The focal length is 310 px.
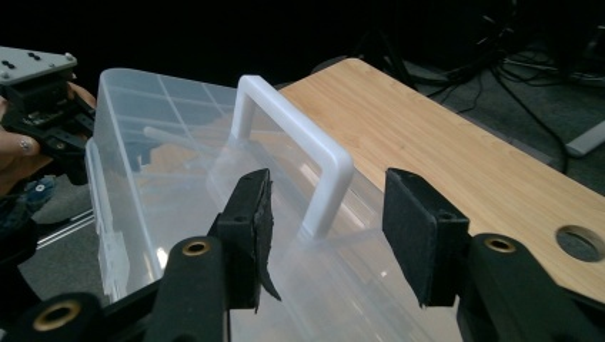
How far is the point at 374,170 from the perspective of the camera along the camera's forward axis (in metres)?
0.489

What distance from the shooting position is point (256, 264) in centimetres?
7.4

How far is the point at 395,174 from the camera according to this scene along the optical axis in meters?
0.097

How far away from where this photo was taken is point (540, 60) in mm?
1689

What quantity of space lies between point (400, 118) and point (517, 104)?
4.212 ft

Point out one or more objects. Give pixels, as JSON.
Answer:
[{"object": "stiff white handle", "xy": [307, 130]}]

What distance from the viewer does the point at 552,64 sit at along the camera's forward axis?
1639 mm

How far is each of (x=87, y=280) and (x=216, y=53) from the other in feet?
3.314

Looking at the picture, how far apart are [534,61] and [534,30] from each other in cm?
22.8

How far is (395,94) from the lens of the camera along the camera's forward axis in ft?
1.999

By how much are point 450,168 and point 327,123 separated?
22.6 cm

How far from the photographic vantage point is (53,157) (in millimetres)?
309

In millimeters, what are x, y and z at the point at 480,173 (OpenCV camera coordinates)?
(263, 4, 456)

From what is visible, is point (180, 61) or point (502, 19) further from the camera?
point (502, 19)

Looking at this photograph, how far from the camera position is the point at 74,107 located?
325 millimetres

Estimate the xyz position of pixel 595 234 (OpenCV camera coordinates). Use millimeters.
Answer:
(355, 77, 373)

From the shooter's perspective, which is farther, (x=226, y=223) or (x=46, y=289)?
(x=46, y=289)

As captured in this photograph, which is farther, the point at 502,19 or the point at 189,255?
the point at 502,19
